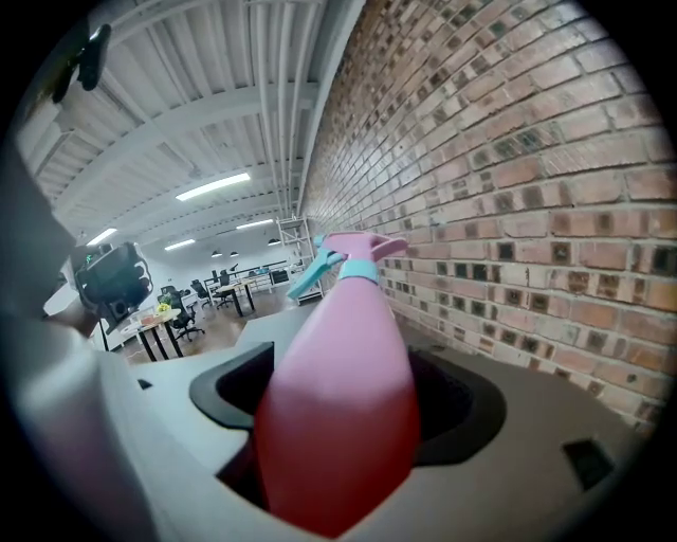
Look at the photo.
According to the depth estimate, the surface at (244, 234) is 467 centimetres from the camera.
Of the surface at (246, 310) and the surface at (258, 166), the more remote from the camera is the surface at (246, 310).
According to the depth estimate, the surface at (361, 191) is 93 centimetres from the camera.
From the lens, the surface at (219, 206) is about 384 centimetres away.
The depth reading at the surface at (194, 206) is 328 centimetres.
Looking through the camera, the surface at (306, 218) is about 348 centimetres away.
